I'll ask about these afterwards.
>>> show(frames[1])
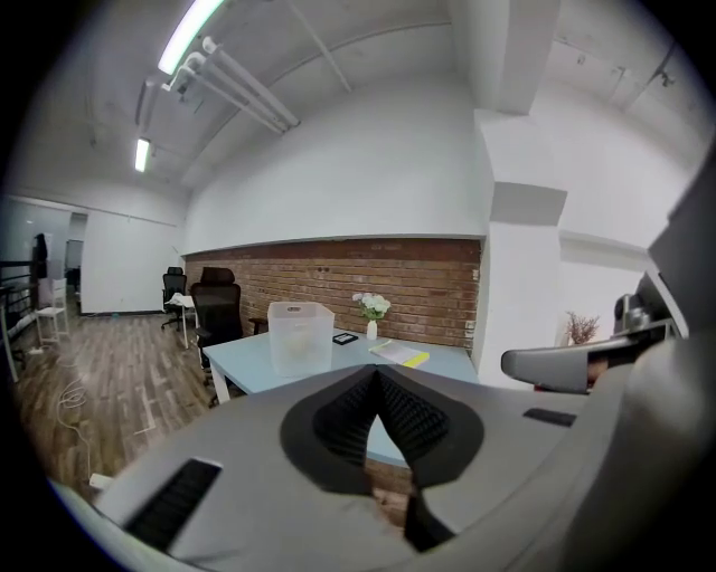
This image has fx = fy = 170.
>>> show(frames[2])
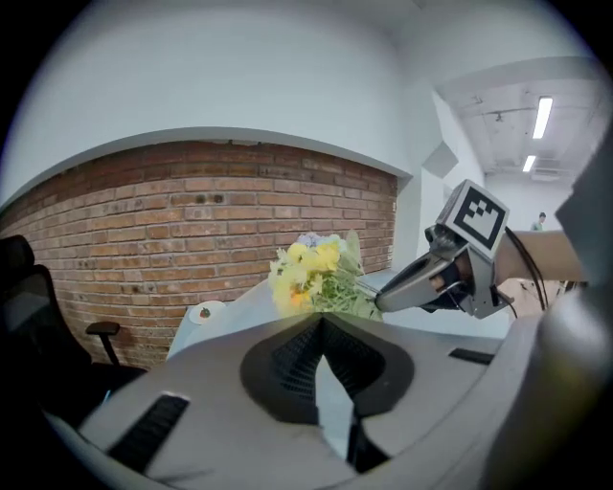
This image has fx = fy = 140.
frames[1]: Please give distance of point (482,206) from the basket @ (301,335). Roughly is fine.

43 inches

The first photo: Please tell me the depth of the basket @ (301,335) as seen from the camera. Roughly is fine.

22 inches

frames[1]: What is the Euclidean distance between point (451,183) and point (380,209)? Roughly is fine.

18 inches

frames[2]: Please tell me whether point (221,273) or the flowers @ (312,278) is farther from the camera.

Point (221,273)

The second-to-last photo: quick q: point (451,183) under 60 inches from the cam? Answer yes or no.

Yes

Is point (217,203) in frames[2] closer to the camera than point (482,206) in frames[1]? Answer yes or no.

Yes

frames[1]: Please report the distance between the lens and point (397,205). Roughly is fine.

38 inches

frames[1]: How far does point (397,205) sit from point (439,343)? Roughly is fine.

35 inches

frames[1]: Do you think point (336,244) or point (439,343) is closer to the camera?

Point (439,343)

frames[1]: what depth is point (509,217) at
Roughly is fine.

26 inches

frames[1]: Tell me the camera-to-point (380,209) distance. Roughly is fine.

39 inches

